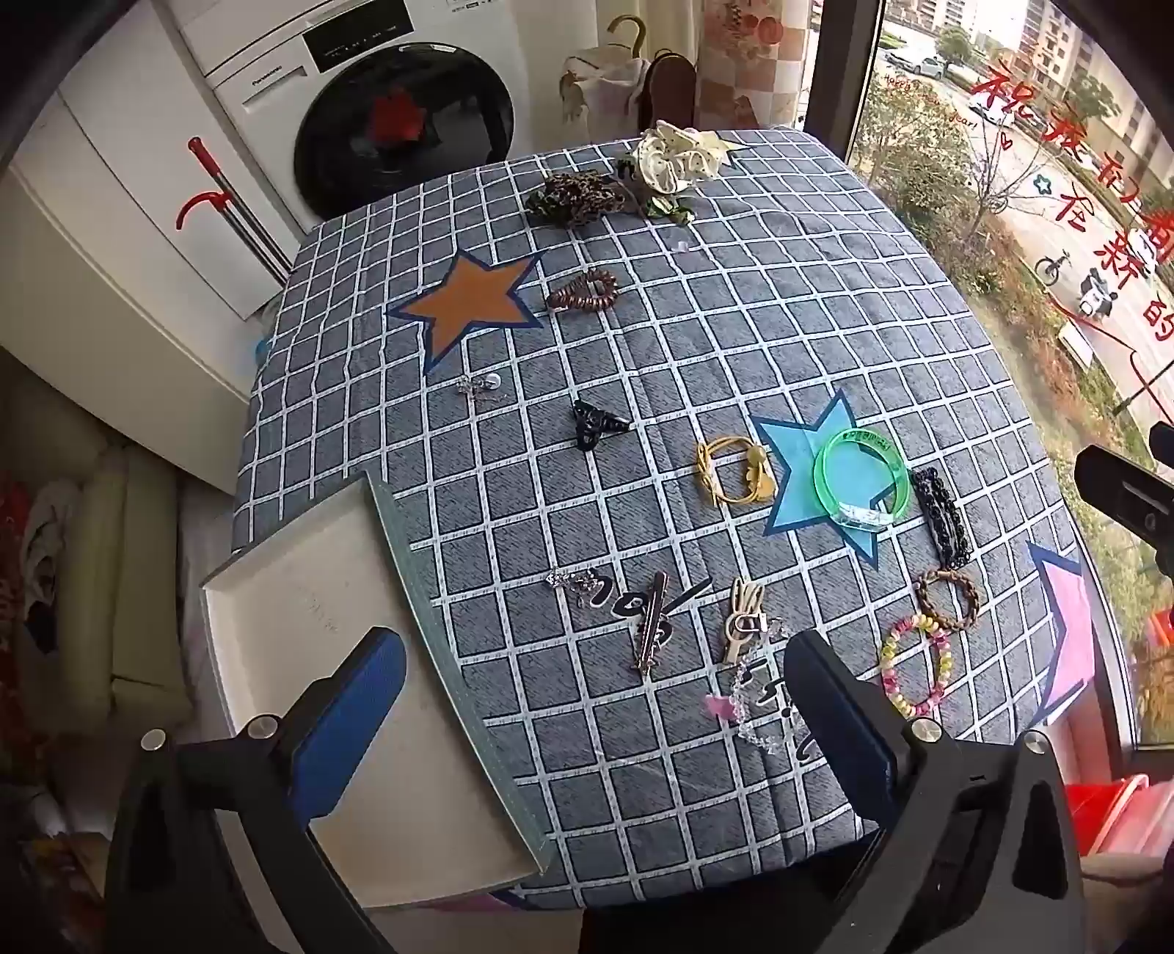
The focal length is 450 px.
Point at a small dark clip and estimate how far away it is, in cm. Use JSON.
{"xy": [593, 422], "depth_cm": 31.3}
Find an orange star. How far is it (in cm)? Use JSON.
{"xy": [475, 296], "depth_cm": 38.8}
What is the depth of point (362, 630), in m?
0.292
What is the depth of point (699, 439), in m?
0.318
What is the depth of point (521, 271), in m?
0.393
